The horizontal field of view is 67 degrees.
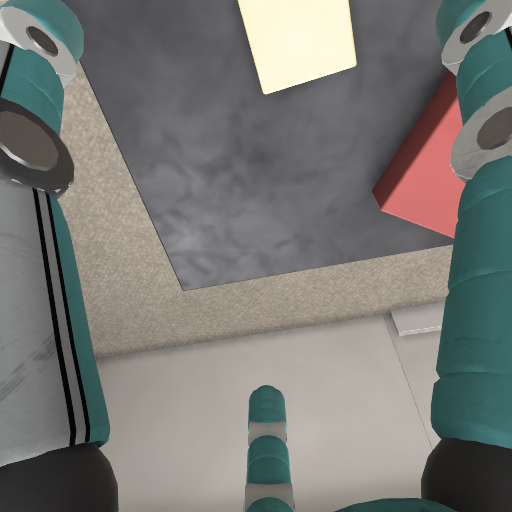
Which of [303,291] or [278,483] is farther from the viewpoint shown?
[303,291]

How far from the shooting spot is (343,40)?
229mm

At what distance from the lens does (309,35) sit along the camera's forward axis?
22.8cm

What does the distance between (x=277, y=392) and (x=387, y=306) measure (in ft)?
3.350

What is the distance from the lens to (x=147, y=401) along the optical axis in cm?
109.6

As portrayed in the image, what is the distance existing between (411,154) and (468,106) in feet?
0.681

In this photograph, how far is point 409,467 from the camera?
32.11 inches

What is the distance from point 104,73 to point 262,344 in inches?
39.40

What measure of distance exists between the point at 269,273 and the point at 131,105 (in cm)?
17.6

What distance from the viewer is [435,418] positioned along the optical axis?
47mm

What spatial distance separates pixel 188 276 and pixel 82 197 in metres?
0.685

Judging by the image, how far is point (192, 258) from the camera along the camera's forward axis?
34.1cm

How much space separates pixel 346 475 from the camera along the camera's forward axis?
83.0 centimetres

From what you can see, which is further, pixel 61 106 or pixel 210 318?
pixel 210 318

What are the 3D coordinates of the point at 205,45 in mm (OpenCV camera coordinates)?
(-31, -131, 241)

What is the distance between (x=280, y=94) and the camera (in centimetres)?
25.9

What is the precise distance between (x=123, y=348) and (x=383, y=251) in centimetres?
109.8

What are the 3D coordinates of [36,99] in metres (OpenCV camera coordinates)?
(-0.038, -0.027, 0.068)

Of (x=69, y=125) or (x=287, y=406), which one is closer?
(x=69, y=125)

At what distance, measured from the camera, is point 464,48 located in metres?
0.078

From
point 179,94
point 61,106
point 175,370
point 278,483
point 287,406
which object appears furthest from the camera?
point 175,370

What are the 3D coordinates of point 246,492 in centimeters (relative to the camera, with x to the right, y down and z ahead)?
(-0.3, 8.6, 14.0)

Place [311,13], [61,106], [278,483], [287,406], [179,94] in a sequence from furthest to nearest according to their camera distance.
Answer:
1. [287,406]
2. [179,94]
3. [311,13]
4. [278,483]
5. [61,106]
